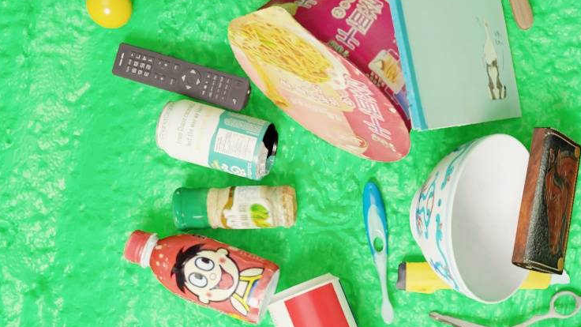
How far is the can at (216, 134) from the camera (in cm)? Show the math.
Edges: (157, 122), (276, 154)
Actual span across the view ≈ 11.3 cm
Span in pixels = √((276 - 157)² + (154 - 122)²) = 123 px
Focal length ≈ 720 px
Distance = focal length × actual span / span in pixels = 720 × 11.3 / 123 = 66.1 cm
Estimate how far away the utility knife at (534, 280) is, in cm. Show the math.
Edges: (397, 271), (566, 283)
Actual span across the view ≈ 15.9 cm
Span in pixels = √((566 - 397)² + (283 - 271)²) = 169 px
Distance = focal length × actual span / span in pixels = 720 × 15.9 / 169 = 67.7 cm
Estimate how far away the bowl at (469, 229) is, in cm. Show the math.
Edges: (488, 135), (488, 304)
Actual span across the view ≈ 14.9 cm
Span in pixels = 304 - 135 = 169 px
Distance = focal length × actual span / span in pixels = 720 × 14.9 / 169 = 63.5 cm
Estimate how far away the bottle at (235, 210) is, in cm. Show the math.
Edges: (172, 208), (297, 207)
Actual span across the view ≈ 11.6 cm
Span in pixels = √((297 - 172)² + (208 - 207)²) = 125 px
Distance = focal length × actual span / span in pixels = 720 × 11.6 / 125 = 66.8 cm
